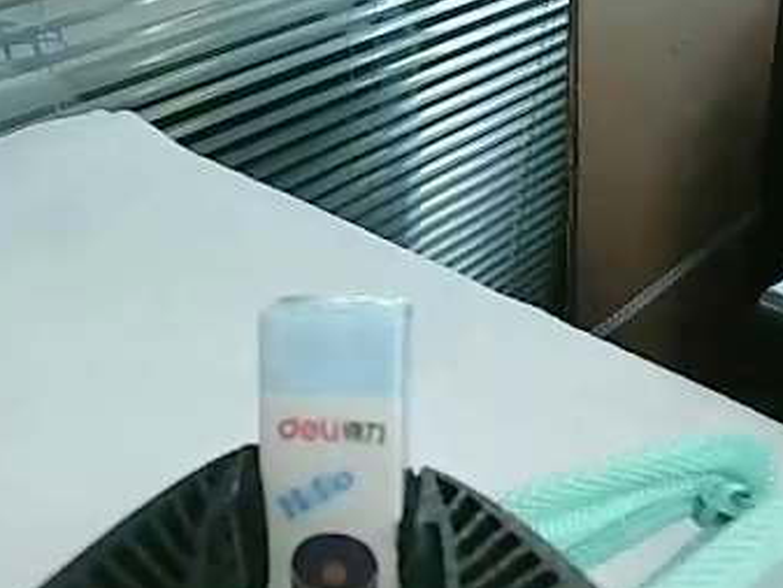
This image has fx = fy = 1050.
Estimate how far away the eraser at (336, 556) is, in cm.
13.7
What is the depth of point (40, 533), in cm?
41.3
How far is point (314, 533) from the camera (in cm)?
13.5
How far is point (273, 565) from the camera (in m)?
0.14
